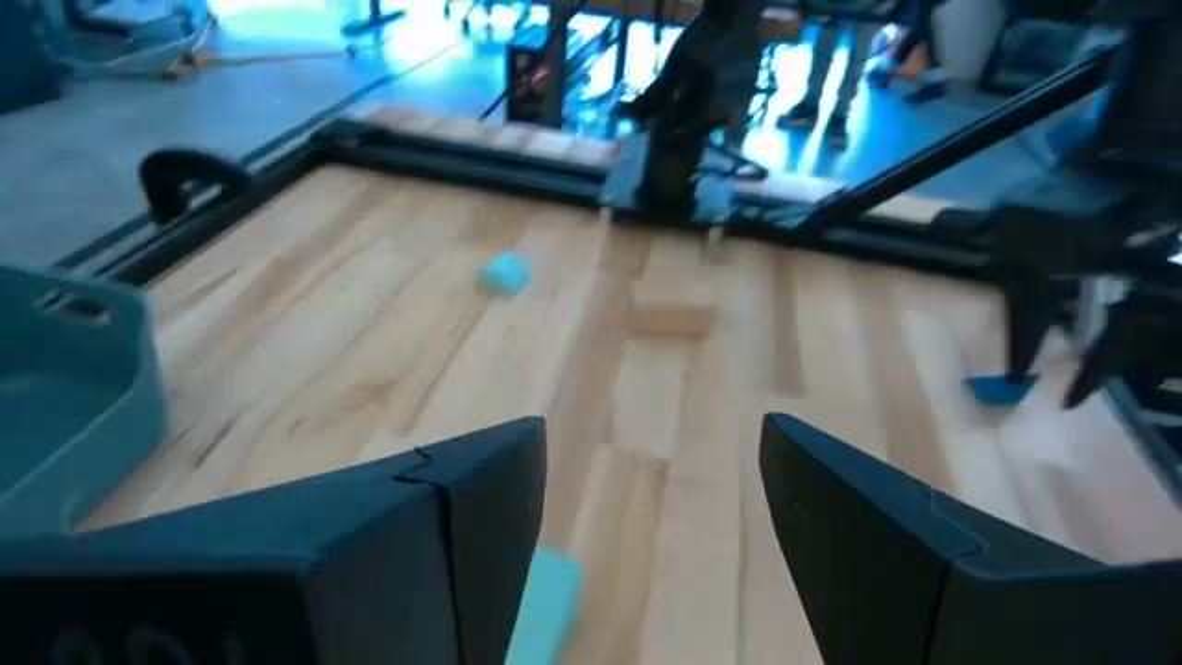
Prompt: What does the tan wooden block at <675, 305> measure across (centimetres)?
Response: Roughly 4.2cm.

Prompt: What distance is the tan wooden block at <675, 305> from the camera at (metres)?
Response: The camera is 0.452m from the tan wooden block at <675, 305>.

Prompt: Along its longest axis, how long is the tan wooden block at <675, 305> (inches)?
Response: That's around 2.5in.

